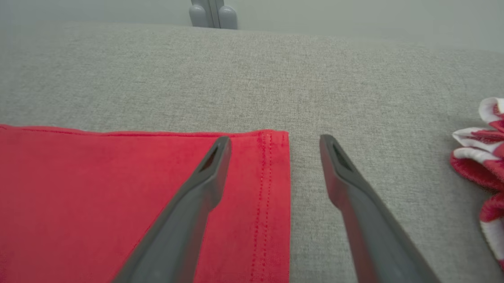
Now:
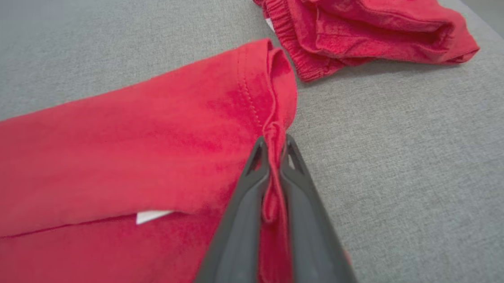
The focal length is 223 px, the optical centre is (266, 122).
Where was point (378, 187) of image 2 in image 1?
out of view
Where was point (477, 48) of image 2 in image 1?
out of view
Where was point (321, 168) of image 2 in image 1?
out of view
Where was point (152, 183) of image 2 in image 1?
out of view
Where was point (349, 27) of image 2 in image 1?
out of view
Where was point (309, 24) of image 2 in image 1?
out of view
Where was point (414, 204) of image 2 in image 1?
out of view
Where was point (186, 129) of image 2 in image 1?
out of view
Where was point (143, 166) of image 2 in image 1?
out of view
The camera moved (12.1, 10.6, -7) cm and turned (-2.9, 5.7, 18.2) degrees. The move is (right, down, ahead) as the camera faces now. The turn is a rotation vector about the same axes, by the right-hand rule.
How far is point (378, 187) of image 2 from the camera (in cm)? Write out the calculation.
Match in image 1: out of view, so can't triangulate
Depth ≈ 13.6 cm
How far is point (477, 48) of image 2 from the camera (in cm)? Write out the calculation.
Match in image 1: out of view, so can't triangulate
Depth ≈ 16.3 cm
